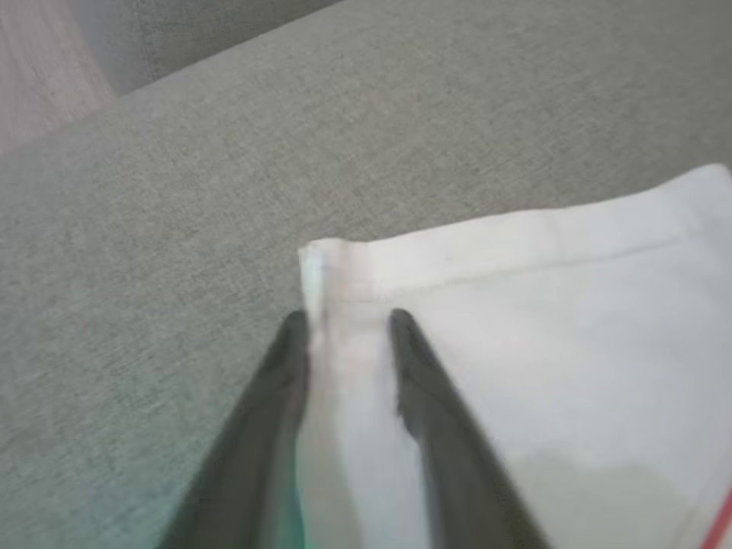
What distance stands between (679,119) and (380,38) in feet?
0.36

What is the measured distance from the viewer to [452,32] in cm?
14.6

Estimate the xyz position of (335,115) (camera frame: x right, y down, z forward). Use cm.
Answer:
(-1.0, -5.3, 12.6)

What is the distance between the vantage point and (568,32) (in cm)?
14.9

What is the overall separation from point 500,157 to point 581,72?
0.179ft

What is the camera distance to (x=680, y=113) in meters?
0.13

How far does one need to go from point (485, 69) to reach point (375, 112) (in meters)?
0.05

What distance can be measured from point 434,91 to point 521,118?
3.0 centimetres

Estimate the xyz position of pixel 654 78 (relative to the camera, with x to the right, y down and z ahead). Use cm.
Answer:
(10.7, -7.3, 14.1)

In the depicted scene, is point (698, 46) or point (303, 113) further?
point (698, 46)

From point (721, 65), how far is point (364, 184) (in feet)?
0.52

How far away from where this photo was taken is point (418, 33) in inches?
5.72

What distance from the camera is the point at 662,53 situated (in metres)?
0.15

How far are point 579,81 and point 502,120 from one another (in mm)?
37

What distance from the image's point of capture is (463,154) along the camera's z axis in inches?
4.75

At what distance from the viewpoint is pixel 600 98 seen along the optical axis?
133 millimetres

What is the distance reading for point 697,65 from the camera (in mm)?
148

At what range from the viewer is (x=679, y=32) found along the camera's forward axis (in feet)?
0.51

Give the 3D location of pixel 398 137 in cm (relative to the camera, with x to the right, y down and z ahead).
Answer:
(1.0, -4.4, 12.2)

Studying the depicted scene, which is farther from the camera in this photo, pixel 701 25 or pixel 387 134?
pixel 701 25

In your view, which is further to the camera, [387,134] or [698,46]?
[698,46]
